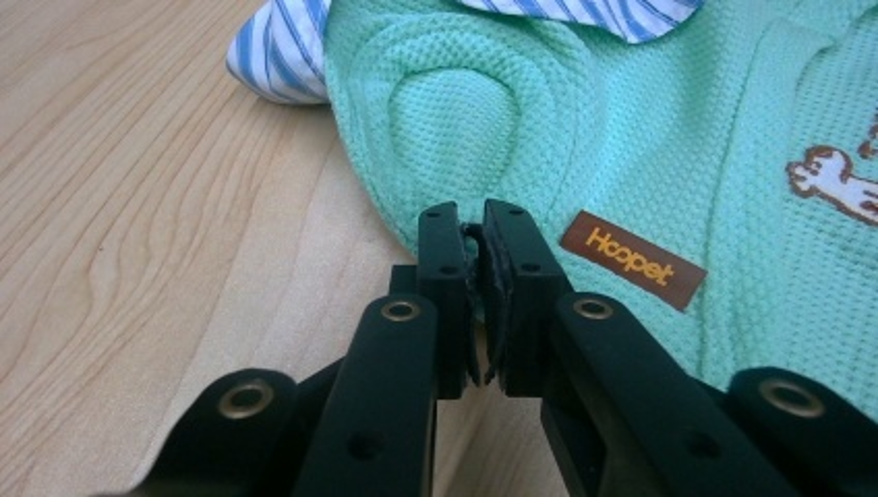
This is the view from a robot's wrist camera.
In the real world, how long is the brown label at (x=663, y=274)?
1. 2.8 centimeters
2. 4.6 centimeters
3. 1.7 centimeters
1. 2.8 centimeters
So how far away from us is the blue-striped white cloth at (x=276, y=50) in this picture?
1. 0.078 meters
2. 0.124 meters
2. 0.124 meters
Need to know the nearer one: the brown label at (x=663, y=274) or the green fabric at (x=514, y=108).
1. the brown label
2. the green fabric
1. the brown label
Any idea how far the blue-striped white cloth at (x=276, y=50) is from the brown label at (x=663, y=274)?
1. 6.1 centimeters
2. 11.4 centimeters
2. 11.4 centimeters
